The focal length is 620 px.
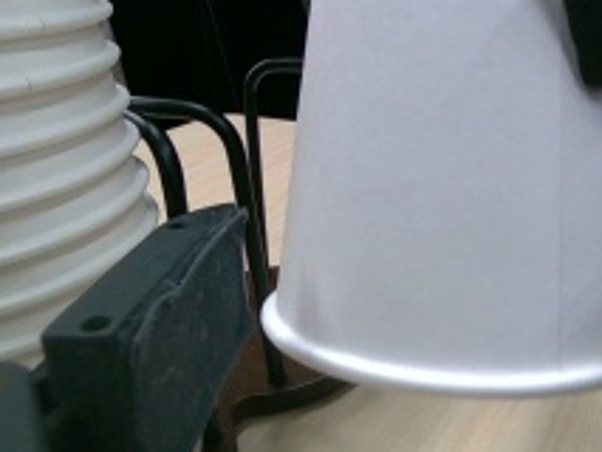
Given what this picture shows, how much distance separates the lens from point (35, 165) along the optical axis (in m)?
0.155

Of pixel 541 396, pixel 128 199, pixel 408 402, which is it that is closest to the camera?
pixel 541 396

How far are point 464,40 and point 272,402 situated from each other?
0.202m

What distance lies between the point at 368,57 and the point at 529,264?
42 mm

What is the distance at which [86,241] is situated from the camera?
0.557 feet

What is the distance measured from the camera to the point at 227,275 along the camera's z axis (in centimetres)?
9.5

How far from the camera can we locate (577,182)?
90 mm

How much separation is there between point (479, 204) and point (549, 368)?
0.028m

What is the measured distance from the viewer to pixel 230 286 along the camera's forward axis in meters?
0.099

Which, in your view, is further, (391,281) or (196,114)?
(196,114)

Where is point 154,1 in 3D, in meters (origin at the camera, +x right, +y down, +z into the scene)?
(-0.361, -0.567, 1.613)

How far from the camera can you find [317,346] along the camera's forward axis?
10.7cm

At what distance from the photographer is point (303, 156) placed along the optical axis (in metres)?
0.112

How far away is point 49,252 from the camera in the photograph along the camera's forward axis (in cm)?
16.3

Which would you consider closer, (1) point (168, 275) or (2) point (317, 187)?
(1) point (168, 275)

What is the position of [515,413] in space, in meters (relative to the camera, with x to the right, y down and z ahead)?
(0.089, 0.079, 0.246)

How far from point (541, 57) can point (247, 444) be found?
205 millimetres

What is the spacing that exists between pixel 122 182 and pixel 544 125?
4.88 inches

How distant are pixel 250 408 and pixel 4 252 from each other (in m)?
0.134

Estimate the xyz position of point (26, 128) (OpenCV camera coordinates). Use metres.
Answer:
(-0.061, -0.022, 0.152)

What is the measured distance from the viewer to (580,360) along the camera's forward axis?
0.091 m

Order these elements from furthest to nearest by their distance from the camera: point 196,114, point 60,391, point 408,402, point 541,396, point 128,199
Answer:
point 408,402 > point 196,114 > point 128,199 > point 541,396 > point 60,391

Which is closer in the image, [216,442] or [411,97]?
[411,97]
